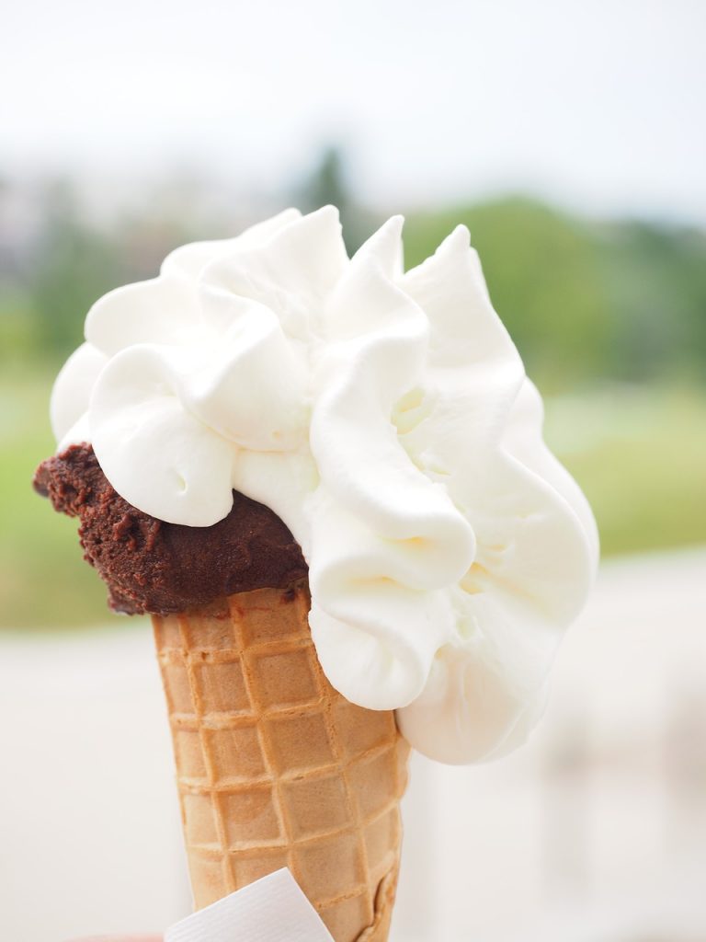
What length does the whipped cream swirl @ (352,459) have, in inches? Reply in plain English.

Maybe 4.1 inches.

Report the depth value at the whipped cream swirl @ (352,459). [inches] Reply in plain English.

Somewhere near 10.2 inches.

